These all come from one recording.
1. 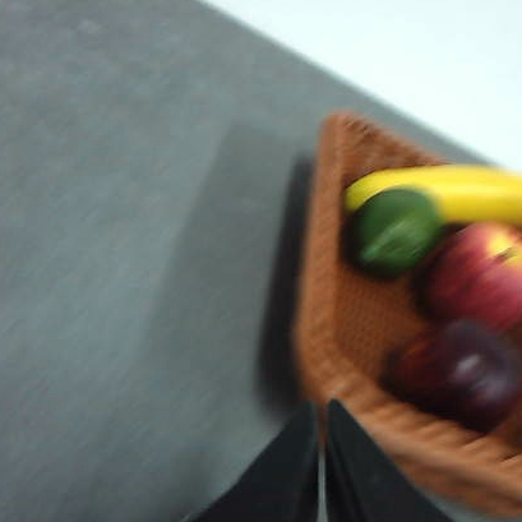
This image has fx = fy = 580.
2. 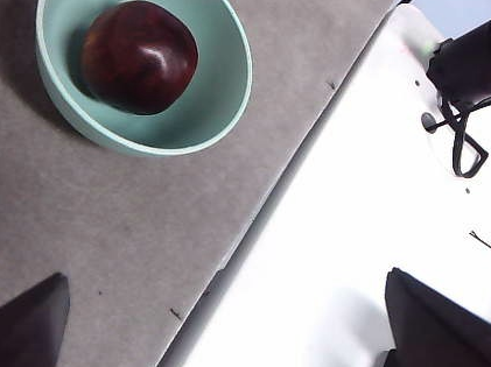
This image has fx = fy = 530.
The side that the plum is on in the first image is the right.
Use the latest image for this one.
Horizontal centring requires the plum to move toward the right.
